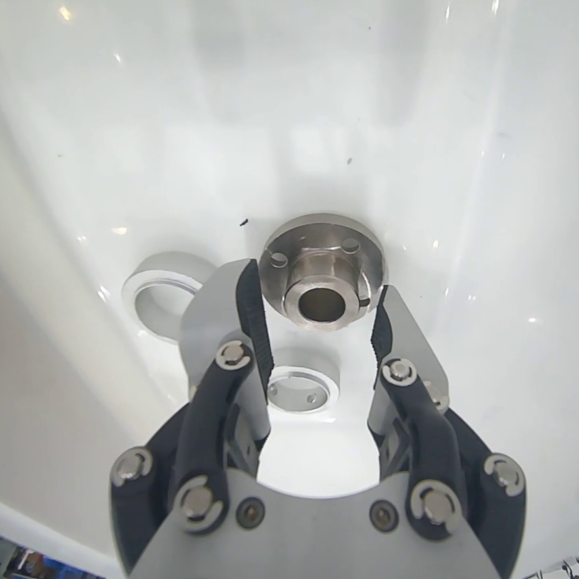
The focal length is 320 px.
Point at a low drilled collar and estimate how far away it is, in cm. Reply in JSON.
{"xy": [300, 386], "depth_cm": 18.8}
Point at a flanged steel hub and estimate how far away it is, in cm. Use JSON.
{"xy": [328, 264], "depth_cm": 11.9}
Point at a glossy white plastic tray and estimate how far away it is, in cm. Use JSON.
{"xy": [366, 73], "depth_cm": 9.6}
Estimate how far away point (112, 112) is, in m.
0.105
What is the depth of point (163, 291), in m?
0.152
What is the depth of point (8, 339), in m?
0.159
